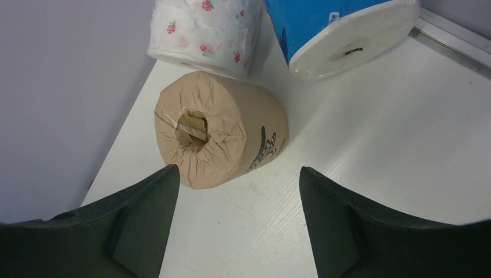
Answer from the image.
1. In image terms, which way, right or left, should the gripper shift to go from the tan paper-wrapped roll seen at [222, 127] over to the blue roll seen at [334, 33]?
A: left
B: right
B
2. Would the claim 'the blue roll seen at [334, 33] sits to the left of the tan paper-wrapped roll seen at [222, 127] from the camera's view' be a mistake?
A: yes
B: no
A
